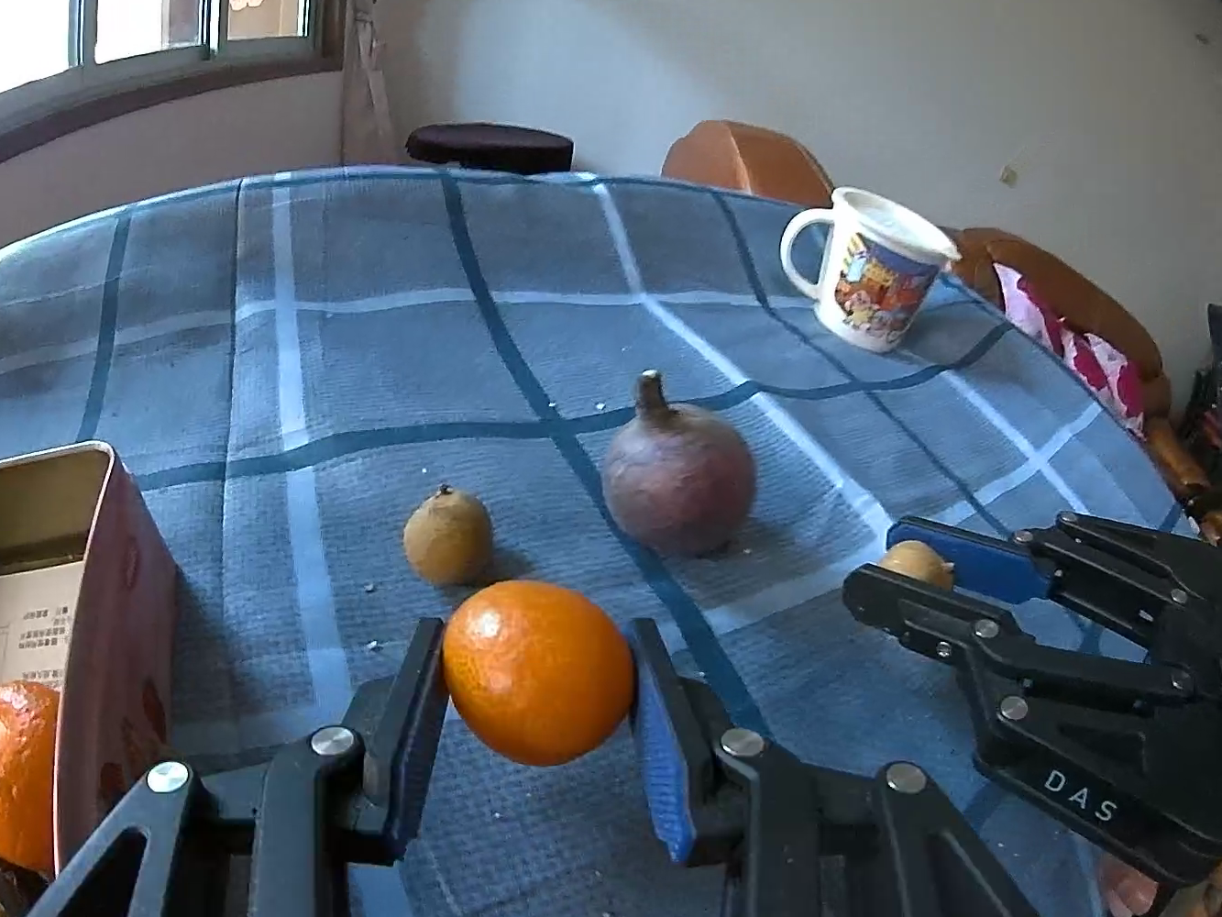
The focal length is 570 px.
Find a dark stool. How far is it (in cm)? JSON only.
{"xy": [489, 146], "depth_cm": 167.9}
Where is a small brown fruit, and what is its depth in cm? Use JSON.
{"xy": [445, 537], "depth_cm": 15.4}
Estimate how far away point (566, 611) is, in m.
0.103
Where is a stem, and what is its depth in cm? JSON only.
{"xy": [653, 397], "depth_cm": 16.1}
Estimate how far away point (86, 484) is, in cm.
12.9
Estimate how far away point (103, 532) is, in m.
0.106
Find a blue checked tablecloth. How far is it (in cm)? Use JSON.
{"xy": [361, 334], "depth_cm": 24.7}
